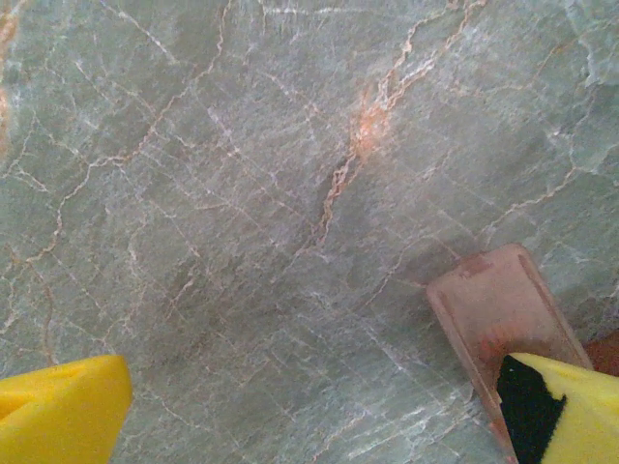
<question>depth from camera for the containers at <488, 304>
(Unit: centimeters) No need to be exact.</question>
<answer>11 centimeters.</answer>
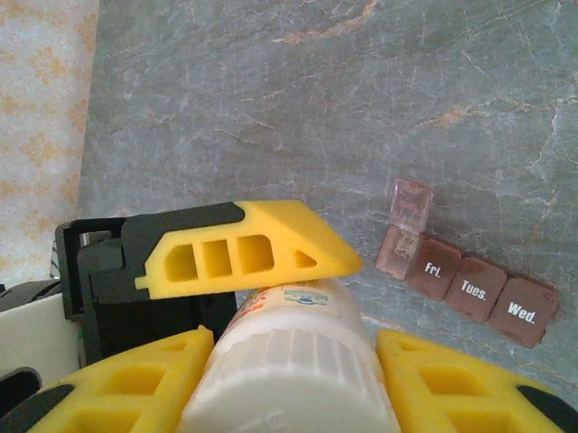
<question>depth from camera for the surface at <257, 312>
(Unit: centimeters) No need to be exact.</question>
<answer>8 centimeters.</answer>
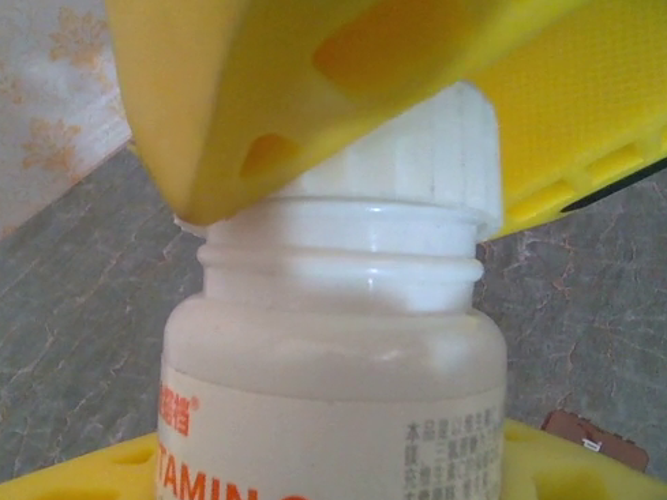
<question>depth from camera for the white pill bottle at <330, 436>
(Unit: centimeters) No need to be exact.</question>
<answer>5 centimeters.</answer>
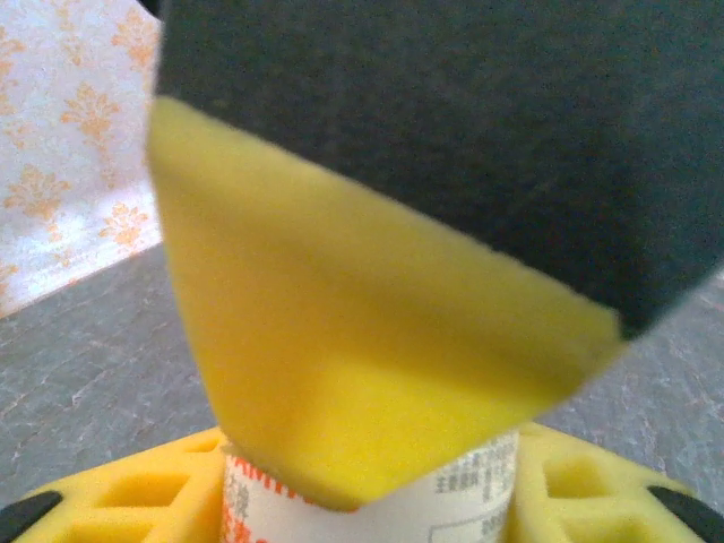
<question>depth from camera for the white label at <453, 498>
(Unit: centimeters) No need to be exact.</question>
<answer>6 centimeters.</answer>
